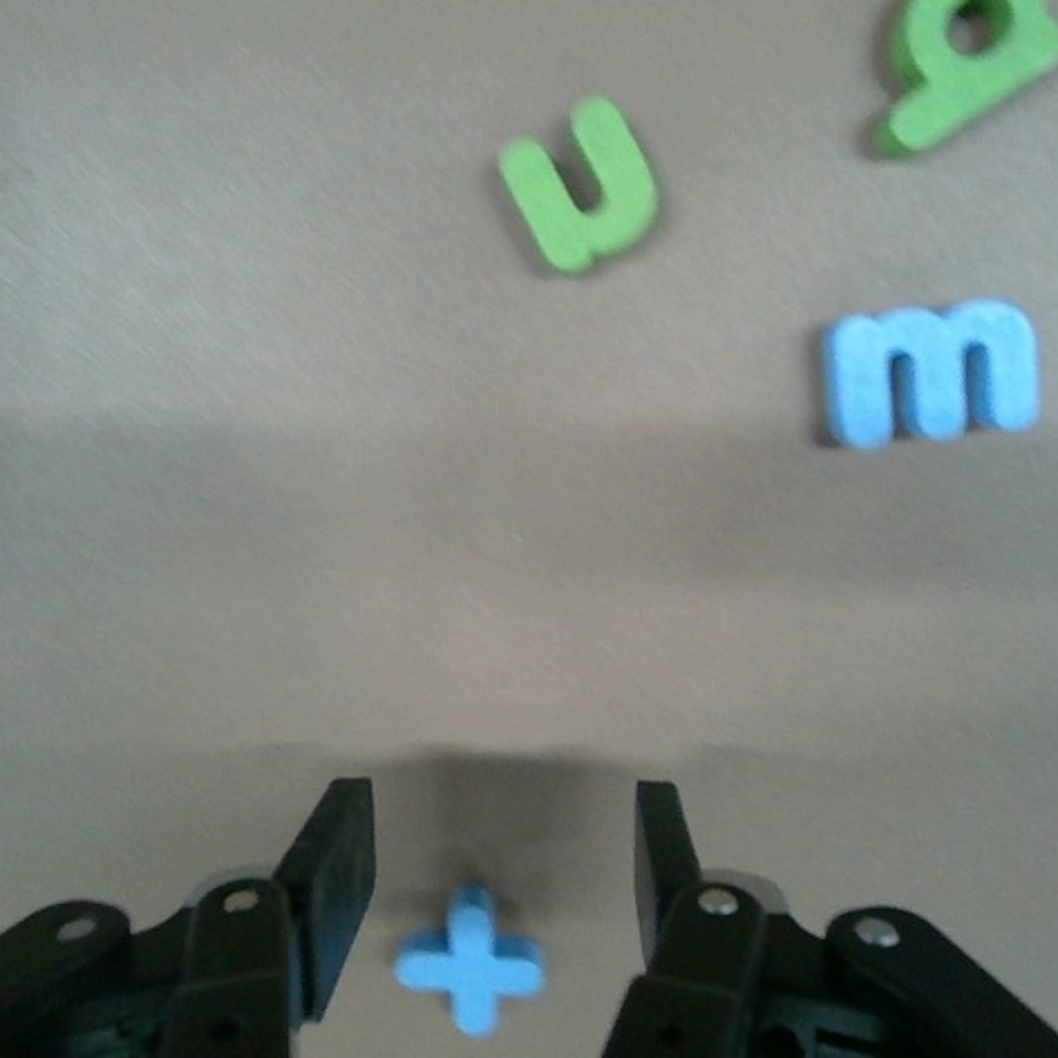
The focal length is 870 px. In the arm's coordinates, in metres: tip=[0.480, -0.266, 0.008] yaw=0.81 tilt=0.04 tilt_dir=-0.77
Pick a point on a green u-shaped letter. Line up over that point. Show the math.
Green u-shaped letter: pixel (575, 235)
Going straight down, the gripper lands at: (505, 823)
Gap right in the image: about 0.016 m
Gap up in the image: about 0.115 m
Image right, in the arm's axes = (cos(yaw), sin(yaw)) = (cos(0.81), sin(0.81)) = (0.689, 0.724)
Image up, in the arm's axes = (-sin(yaw), cos(yaw)) = (-0.724, 0.689)
Move = gap right * image right + gap up * image up = 0.016 * (0.689, 0.724) + 0.115 * (-0.724, 0.689) = (-0.072, 0.091) m
Target = tip + move = (0.480, -0.266) + (-0.072, 0.091) = (0.408, -0.175) m
Distance to move = sqrt((-0.072)^2 + 0.091^2) = 0.116 m
Lined up before moving (within 0.02 m)? 0.116 >= 0.02, so no
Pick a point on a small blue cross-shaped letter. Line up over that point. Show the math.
Small blue cross-shaped letter: pixel (466, 962)
Going straight down, the gripper lands at: (505, 823)
Gap right in the image: about -0.008 m
Gap up in the image: about -0.026 m
Image right, in the arm's axes = (cos(yaw), sin(yaw)) = (cos(0.81), sin(0.81)) = (0.689, 0.724)
Image up, in the arm's axes = (-sin(yaw), cos(yaw)) = (-0.724, 0.689)
Move = gap right * image right + gap up * image up = -0.008 * (0.689, 0.724) + (-0.026) * (-0.724, 0.689) = (0.013, -0.024) m
Target = tip + move = (0.480, -0.266) + (0.013, -0.024) = (0.493, -0.290) m
Distance to move = sqrt(0.013^2 + (-0.024)^2) = 0.027 m
Lined up before moving (within 0.02 m)? 0.027 >= 0.02, so no
